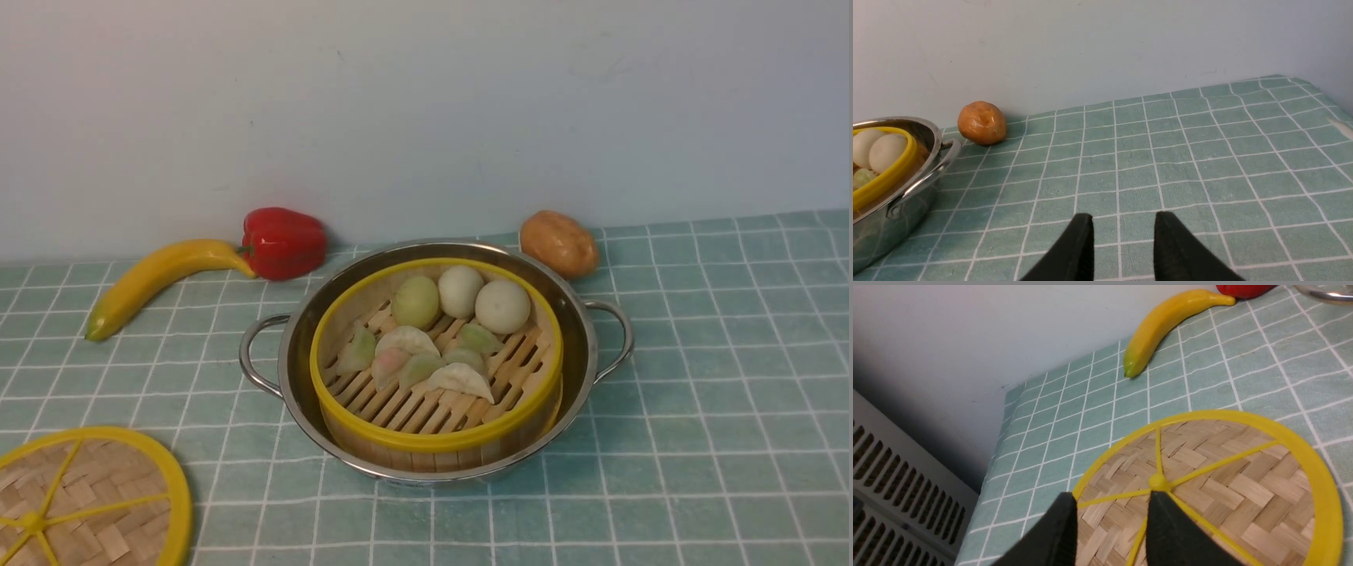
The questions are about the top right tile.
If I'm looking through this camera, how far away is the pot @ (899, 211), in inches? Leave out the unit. 12.7
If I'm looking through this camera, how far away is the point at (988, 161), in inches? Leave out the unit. 18.6
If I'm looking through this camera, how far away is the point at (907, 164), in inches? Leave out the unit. 13.3
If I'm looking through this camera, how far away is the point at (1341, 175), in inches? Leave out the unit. 13.2
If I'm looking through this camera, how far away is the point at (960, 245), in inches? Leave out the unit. 13.4
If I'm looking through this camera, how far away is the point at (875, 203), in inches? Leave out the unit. 11.9
